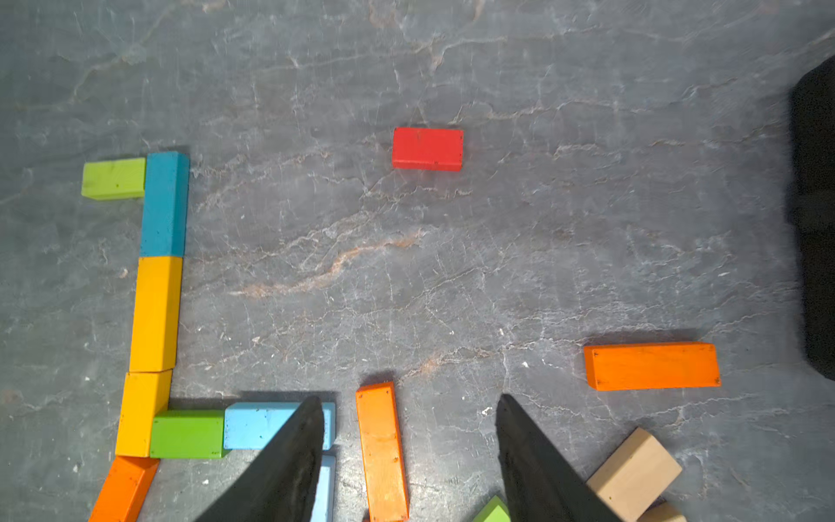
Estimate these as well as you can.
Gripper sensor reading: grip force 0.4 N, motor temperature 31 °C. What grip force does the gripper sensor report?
The gripper sensor reports a grip force of 0.4 N.

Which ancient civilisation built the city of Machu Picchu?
Machu Picchu was built by the Inca civilisation.

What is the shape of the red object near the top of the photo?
The red object is a rectangular block.

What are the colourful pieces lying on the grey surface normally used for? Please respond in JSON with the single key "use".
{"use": "building and stacking during play"}

What's the grasp width for the red block at (427,148)?
Approx. 34 mm.

How far is the orange block at (381,451) from where the picture was taken?
Approx. 225 mm.

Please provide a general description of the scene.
Several coloured blocks, including red, orange, yellow, green and blue ones, lie on a dark grey surface with pale, marble-like veins. Some of the blocks on the left are placed end to end in a line, while others lie apart. Two dark gripper fingers extend into view from the bottom edge, and part of a black object is visible at the right edge.

